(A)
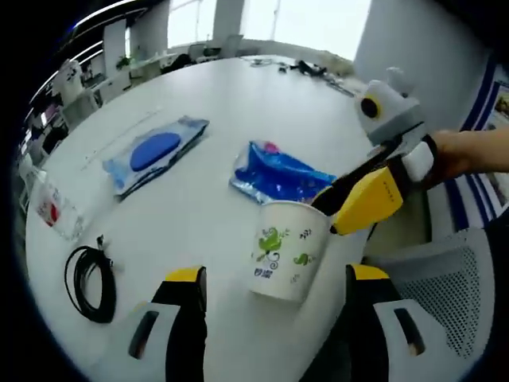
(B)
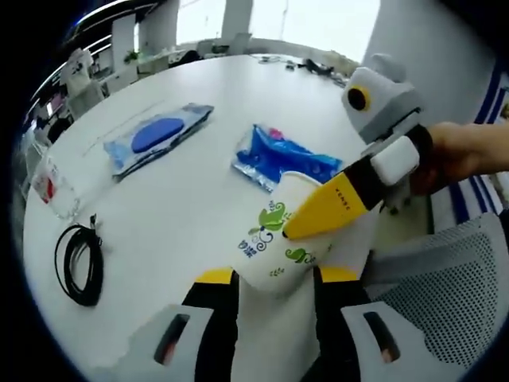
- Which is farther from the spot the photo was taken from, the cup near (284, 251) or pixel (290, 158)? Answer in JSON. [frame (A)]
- {"value": "pixel (290, 158)"}
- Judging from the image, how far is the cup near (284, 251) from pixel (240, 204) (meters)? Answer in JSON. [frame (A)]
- {"value_m": 0.114}
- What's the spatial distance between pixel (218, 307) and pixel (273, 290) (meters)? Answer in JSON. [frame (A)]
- {"value_m": 0.075}
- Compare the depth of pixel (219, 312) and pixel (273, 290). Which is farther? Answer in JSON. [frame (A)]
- {"value": "pixel (219, 312)"}
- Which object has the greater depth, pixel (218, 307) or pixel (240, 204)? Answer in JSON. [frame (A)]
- {"value": "pixel (240, 204)"}
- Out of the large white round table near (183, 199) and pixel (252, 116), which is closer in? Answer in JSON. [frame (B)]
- {"value": "large white round table near (183, 199)"}
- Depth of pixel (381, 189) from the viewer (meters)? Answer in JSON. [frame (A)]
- {"value_m": 0.084}
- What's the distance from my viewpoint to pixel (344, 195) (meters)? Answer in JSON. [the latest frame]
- {"value_m": 0.087}
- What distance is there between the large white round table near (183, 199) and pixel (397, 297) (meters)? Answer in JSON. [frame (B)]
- {"value_m": 0.266}
